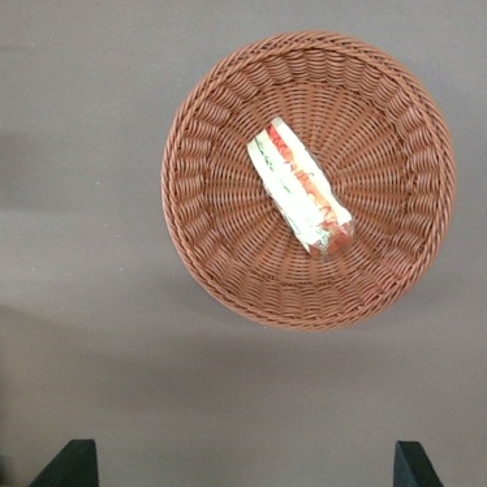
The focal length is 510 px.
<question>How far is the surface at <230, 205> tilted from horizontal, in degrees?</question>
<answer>6</answer>
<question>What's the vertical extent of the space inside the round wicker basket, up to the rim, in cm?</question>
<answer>4.6</answer>
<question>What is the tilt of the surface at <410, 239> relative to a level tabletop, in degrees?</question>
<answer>57</answer>
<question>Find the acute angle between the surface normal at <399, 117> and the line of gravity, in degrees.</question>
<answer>56</answer>
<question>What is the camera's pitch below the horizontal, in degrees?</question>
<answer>80</answer>
